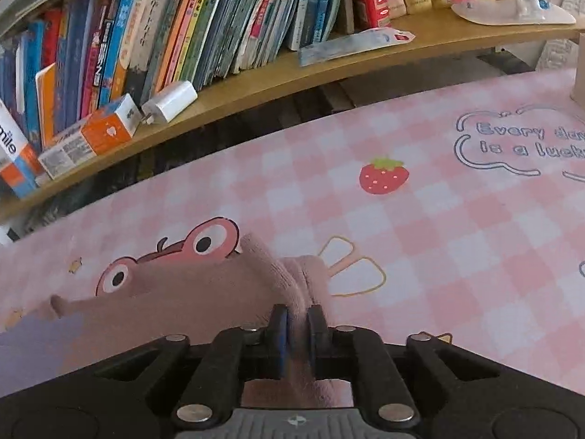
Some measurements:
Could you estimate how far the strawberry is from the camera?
It's 0.250 metres away.
